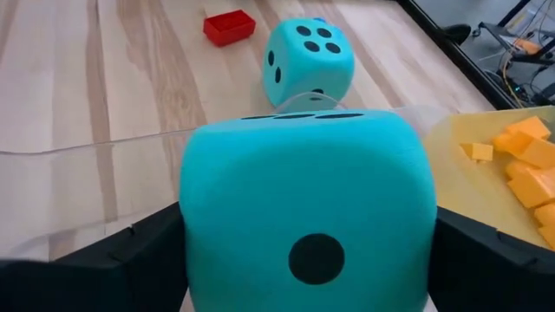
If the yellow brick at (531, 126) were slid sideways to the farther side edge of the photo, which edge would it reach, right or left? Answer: left
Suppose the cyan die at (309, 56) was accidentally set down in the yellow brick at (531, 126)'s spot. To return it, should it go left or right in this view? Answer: left
